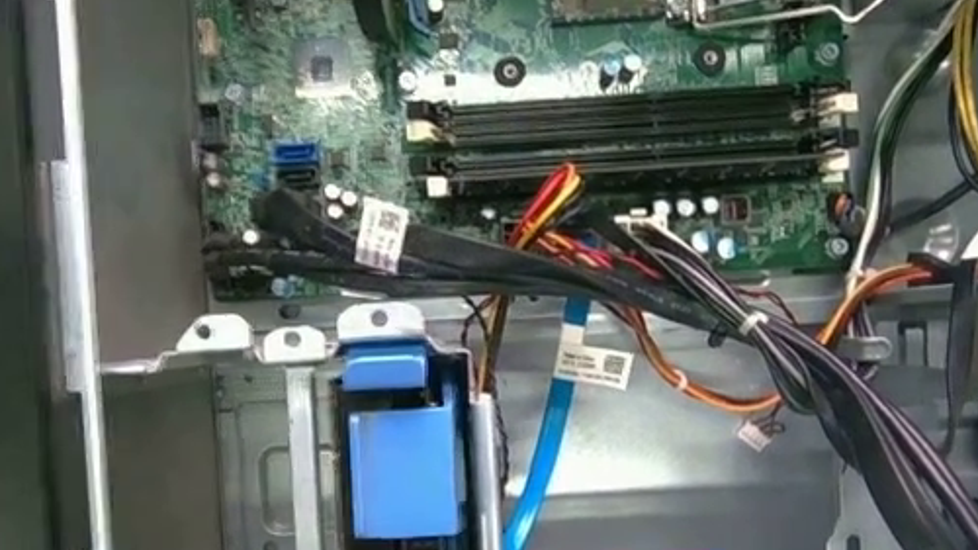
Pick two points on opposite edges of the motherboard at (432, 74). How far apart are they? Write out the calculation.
True size ≈ 24.3 cm
Edge pixels: (198, 74), (844, 74)
Apparent size = 844 − 198 = 646 px
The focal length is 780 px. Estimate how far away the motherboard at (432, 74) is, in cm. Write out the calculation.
Depth = focal length × true size / apparent size = 780 × 24.3 / 646 = 29.3 cm
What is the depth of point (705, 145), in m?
0.283
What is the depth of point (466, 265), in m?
0.225
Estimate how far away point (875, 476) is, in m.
0.197
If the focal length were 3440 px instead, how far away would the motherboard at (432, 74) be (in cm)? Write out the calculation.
Depth = focal length × true size / apparent size = 3440 × 24.3 / 646 = 129.4 cm
